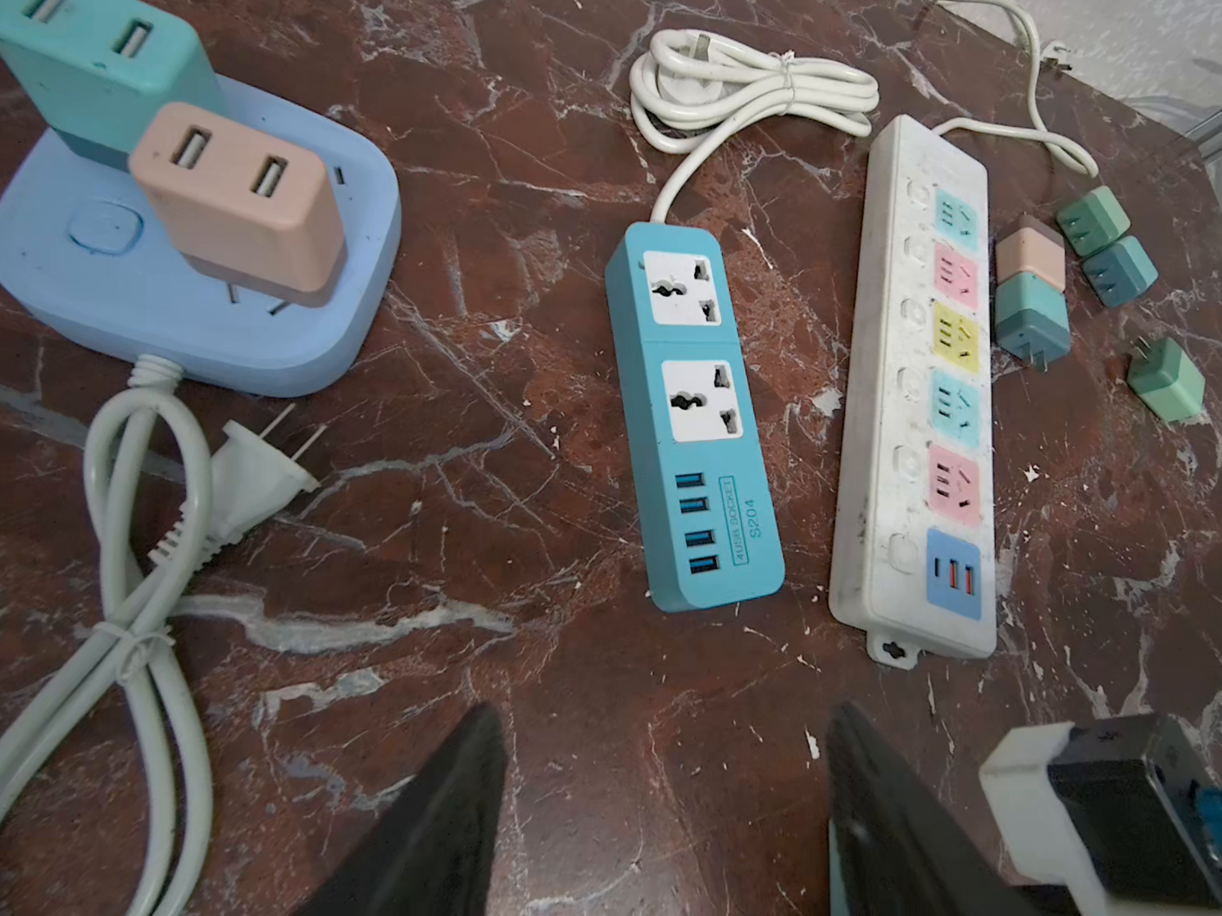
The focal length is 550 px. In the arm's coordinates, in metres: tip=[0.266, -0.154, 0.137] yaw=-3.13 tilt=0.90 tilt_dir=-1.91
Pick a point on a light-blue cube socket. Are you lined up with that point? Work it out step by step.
Light-blue cube socket: at (99, 53)
Going straight down, the gripper lands at: (524, 690)
Gap right in the image ≈ -0.134 m
Gap up in the image ≈ 0.151 m
Image right, in the arm's axes = (cos(yaw), sin(yaw)) = (cos(-3.13), sin(-3.13)) = (-1.000, -0.012)
Image up, in the arm's axes = (-sin(yaw), cos(yaw)) = (0.012, -1.000)
Move = gap right * image right + gap up * image up = -0.134 * (-1.000, -0.012) + 0.151 * (0.012, -1.000) = (0.136, -0.149) m
New position = tip + move = (0.266, -0.154) + (0.136, -0.149) = (0.402, -0.303) m
Length of the move = sqrt(0.136^2 + (-0.149)^2) = 0.202 m
Lined up (within 0.02 m)? 0.202 >= 0.02, so no
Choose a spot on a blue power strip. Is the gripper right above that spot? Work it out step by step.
Blue power strip: at (706, 508)
Going straight down, the gripper lands at: (524, 690)
Gap right in the image ≈ 0.063 m
Gap up in the image ≈ 0.063 m
Image right, in the arm's axes = (cos(yaw), sin(yaw)) = (cos(-3.13), sin(-3.13)) = (-1.000, -0.012)
Image up, in the arm's axes = (-sin(yaw), cos(yaw)) = (0.012, -1.000)
Move = gap right * image right + gap up * image up = 0.063 * (-1.000, -0.012) + 0.063 * (0.012, -1.000) = (-0.062, -0.064) m
New position = tip + move = (0.266, -0.154) + (-0.062, -0.064) = (0.204, -0.218) m
Length of the move = sqrt((-0.062)^2 + (-0.064)^2) = 0.089 m
Lined up (within 0.02 m)? 0.089 >= 0.02, so no
